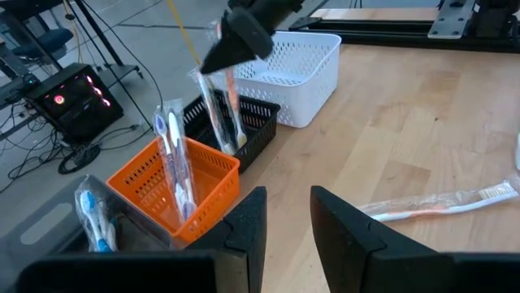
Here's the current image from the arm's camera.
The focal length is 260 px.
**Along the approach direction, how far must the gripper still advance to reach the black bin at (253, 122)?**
31.1 cm forward.

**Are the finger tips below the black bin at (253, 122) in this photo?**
Yes.

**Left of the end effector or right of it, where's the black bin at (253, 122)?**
I'm going with left.

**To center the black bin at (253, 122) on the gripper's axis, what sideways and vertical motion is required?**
Move 2.6 cm left and 4.8 cm down.

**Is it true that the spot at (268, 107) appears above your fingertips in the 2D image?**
Yes.

